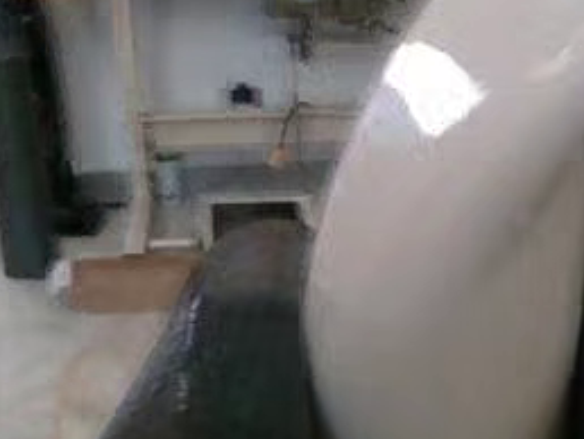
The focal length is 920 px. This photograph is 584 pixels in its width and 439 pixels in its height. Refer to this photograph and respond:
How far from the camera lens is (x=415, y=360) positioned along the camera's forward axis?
6.1 centimetres

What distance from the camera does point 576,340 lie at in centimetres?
6.5

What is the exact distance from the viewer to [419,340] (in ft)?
0.20

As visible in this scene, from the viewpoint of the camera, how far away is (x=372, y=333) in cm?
6.1

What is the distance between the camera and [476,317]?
0.06 metres

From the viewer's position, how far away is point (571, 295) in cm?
6.2
